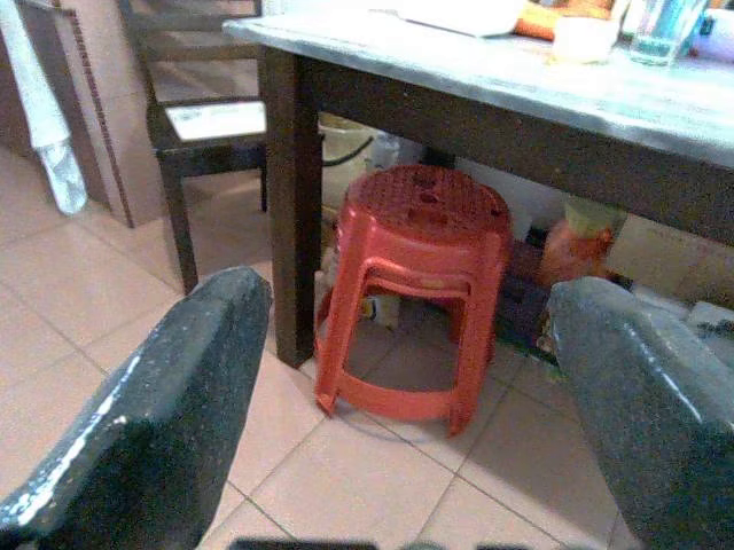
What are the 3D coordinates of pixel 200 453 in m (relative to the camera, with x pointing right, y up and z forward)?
(-0.025, -0.027, 0.069)

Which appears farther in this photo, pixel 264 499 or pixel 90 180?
pixel 90 180

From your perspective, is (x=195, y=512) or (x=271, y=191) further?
(x=271, y=191)

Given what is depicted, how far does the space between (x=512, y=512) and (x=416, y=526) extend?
17.6 cm

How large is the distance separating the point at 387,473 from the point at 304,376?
280mm

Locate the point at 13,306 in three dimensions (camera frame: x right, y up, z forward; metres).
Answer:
(-0.857, -0.090, 1.117)

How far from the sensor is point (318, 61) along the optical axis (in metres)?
0.627

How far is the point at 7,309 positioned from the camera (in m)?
1.106

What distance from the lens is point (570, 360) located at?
0.093m

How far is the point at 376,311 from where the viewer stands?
1.164m

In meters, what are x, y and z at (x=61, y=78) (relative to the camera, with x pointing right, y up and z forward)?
(-0.802, 0.499, 1.211)

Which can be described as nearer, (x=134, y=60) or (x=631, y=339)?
(x=631, y=339)

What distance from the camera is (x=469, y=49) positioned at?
0.576 m

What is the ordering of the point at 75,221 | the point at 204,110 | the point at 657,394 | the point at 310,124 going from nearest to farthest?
the point at 657,394, the point at 310,124, the point at 204,110, the point at 75,221

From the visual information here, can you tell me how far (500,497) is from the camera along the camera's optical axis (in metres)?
0.851

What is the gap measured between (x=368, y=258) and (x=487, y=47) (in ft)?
1.115

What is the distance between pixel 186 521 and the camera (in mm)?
68

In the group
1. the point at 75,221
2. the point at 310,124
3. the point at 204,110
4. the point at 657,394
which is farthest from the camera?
the point at 75,221

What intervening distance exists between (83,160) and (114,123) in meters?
0.227

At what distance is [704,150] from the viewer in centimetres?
38.7

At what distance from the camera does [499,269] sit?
749 mm

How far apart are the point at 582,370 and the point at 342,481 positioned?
85.8cm

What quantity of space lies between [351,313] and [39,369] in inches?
27.84
